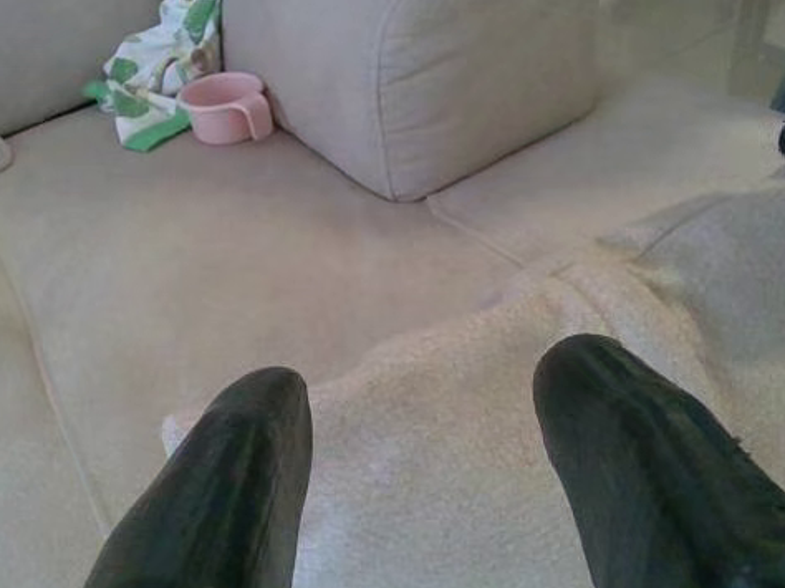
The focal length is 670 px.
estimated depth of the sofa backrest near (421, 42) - 42 centimetres.
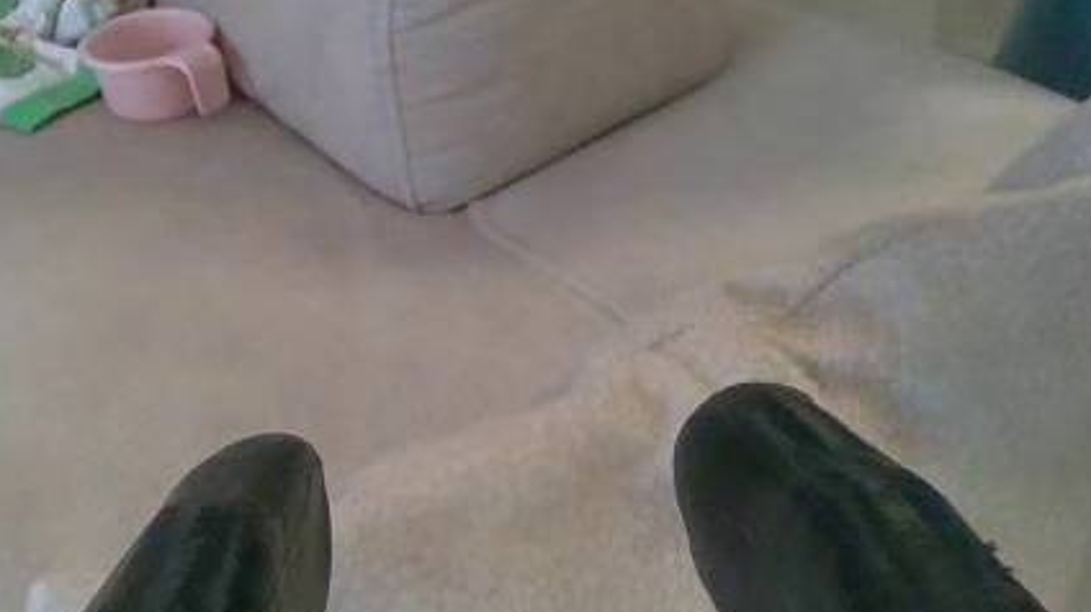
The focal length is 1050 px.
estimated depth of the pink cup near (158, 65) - 56 centimetres.
